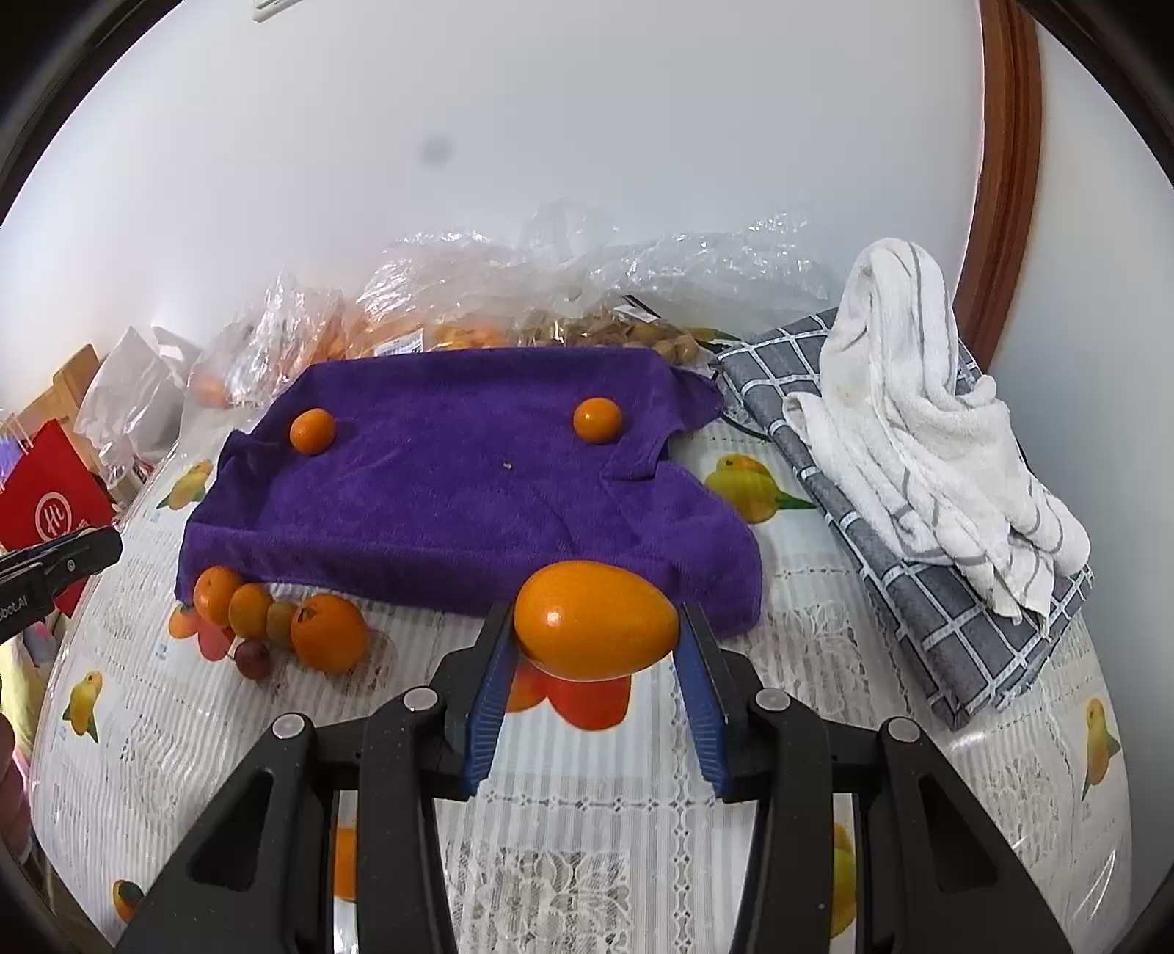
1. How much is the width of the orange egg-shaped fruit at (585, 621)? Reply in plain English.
The orange egg-shaped fruit at (585, 621) is approximately 40 mm in width.
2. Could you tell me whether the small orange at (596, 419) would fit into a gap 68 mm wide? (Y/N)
Y.
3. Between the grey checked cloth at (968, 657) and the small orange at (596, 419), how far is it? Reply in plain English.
Going straight from the small orange at (596, 419) to the grey checked cloth at (968, 657) covers 269 mm.
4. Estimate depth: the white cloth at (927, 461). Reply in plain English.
The white cloth at (927, 461) has a depth from the camera of 207 mm.
